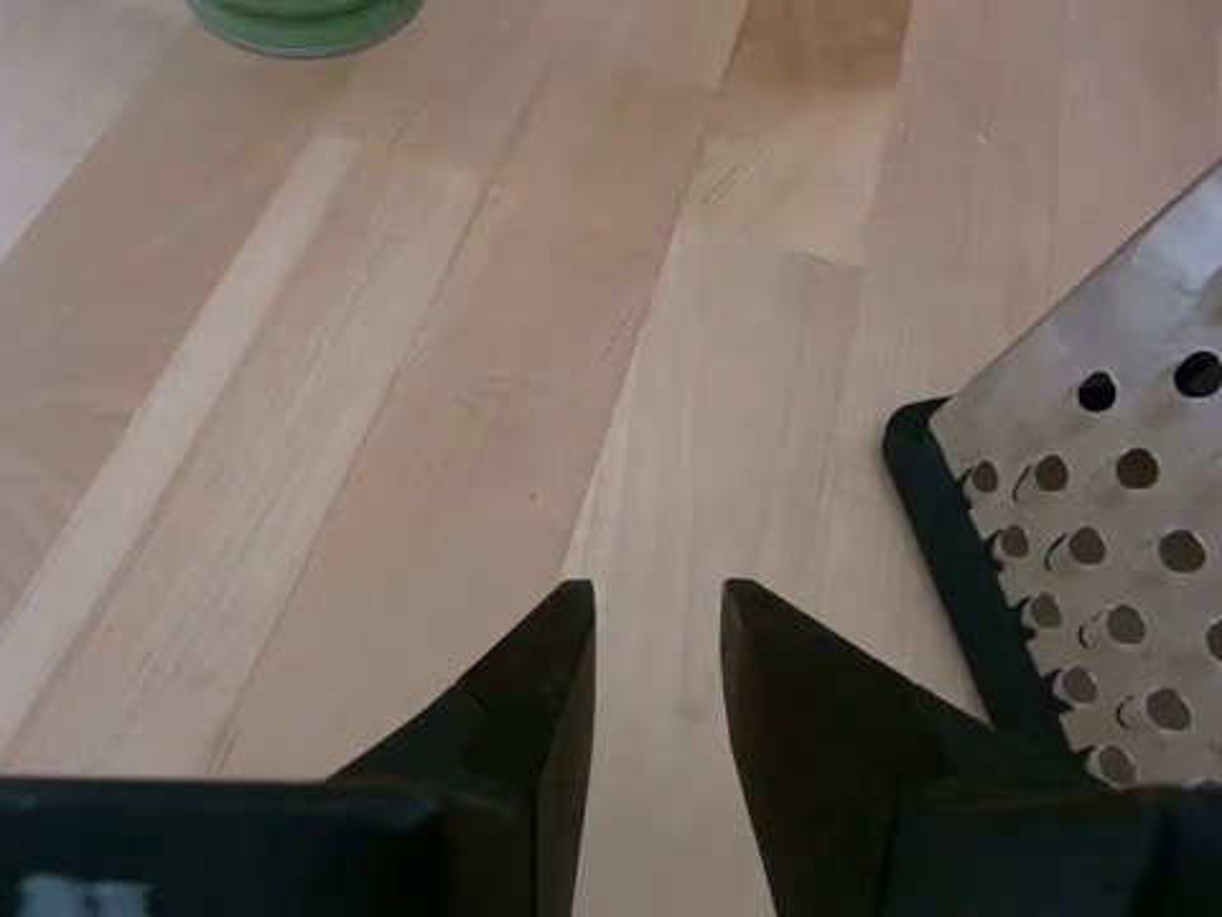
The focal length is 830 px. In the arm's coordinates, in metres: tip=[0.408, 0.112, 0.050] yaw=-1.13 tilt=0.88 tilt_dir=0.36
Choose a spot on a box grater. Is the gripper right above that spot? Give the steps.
Box grater: pixel (1182, 561)
Going straight down, the gripper lands at: (609, 704)
Offset right in the image ≈ 0.075 m
Offset up in the image ≈ 0.008 m
Image right, in the arm's axes = (cos(yaw), sin(yaw)) = (cos(-1.13), sin(-1.13)) = (0.427, -0.904)
Image up, in the arm's axes = (-sin(yaw), cos(yaw)) = (0.904, 0.427)
Move = offset right × image right + offset up × image up = 0.075 × (0.427, -0.904) + 0.008 × (0.904, 0.427) = (0.039, -0.064) m
Target = tip + move = (0.408, 0.112) + (0.039, -0.064) = (0.447, 0.048) m
Distance to move = √(0.039² + (-0.064)²) = 0.075 m
Lined up (within 0.02 m)? 0.075 ≥ 0.02, so no
